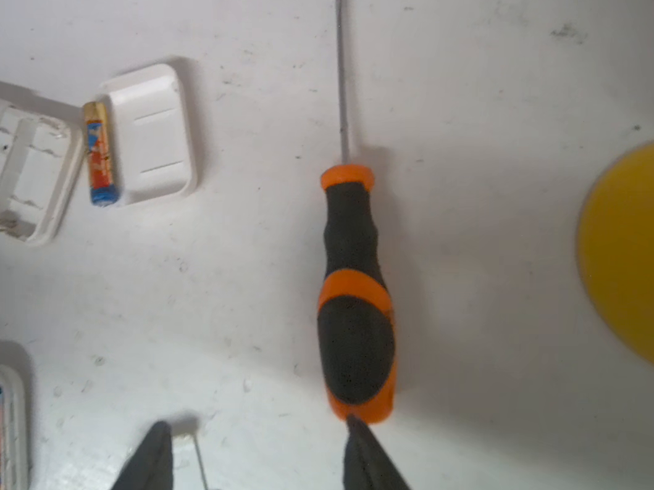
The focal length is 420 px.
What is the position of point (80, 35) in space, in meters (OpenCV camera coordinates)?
(-0.118, -0.094, 0.175)

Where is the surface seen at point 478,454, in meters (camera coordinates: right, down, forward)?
(0.049, 0.065, 0.156)

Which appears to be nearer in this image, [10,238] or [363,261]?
[363,261]

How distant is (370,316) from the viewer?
13.7cm

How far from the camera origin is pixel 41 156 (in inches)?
6.31

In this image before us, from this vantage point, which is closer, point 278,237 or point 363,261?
point 363,261

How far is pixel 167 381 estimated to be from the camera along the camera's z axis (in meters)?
0.162

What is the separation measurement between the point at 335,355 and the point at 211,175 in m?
0.083

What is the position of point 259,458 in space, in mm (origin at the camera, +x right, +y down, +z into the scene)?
(-26, 73, 158)

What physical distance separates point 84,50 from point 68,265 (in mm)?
95

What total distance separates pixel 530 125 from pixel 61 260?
195 mm

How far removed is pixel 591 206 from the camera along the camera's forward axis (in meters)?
0.160

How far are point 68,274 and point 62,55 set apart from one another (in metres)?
0.099

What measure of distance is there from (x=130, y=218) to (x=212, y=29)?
87 millimetres

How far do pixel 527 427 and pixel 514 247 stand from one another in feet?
0.184

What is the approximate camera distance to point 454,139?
0.165m

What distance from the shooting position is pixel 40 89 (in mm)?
174

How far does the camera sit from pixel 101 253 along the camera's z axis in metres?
0.166

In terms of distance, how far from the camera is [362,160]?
0.166 meters

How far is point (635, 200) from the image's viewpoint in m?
0.159

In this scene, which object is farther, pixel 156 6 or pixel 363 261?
pixel 156 6
